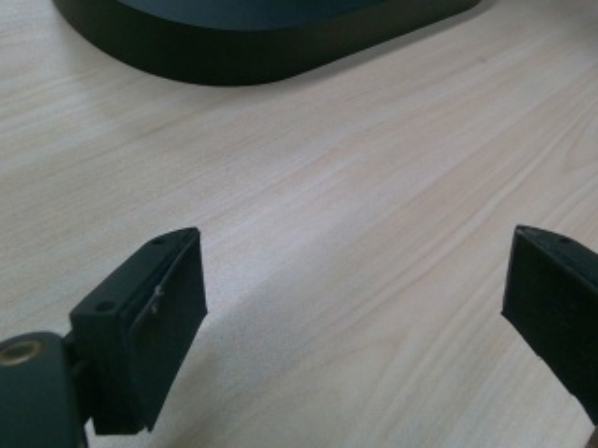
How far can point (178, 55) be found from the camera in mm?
165

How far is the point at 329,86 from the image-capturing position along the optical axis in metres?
0.20

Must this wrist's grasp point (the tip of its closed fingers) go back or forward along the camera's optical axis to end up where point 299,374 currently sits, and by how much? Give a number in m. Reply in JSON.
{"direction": "forward", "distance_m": 0.018}

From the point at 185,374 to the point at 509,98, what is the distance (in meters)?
0.22

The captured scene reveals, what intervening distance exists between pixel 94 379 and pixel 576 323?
84 mm

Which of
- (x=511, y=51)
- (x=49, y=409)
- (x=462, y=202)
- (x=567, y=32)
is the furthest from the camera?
(x=567, y=32)

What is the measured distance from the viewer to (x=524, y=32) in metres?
0.26

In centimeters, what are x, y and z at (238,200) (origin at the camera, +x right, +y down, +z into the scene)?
(-2.3, -0.9, 15.7)

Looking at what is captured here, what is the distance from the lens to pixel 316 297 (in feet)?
0.47

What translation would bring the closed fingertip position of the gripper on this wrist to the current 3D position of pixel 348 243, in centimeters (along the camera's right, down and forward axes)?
(0.5, 0.0, 4.5)

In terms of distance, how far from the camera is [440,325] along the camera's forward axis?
14.9cm

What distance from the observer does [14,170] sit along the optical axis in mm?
144

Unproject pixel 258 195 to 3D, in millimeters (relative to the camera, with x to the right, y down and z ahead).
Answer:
(-16, -11, 160)

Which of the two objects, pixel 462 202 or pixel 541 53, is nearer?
pixel 462 202

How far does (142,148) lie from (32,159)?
3.7 cm

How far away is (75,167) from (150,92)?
0.149 ft

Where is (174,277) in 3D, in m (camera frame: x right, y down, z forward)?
(-0.024, 0.010, 0.081)

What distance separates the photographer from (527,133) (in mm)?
213

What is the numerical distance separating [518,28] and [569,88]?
0.05 m

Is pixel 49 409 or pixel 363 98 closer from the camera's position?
pixel 49 409

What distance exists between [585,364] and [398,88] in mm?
166

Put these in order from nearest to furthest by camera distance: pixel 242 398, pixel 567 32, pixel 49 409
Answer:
pixel 49 409 < pixel 242 398 < pixel 567 32

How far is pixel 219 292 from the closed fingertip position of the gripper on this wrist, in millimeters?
51

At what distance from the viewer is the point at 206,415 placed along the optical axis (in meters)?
0.12

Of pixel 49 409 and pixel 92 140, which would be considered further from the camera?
pixel 92 140

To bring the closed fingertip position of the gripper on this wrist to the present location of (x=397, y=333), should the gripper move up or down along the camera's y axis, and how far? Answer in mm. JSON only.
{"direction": "down", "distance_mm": 32}

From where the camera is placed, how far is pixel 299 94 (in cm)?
19.0
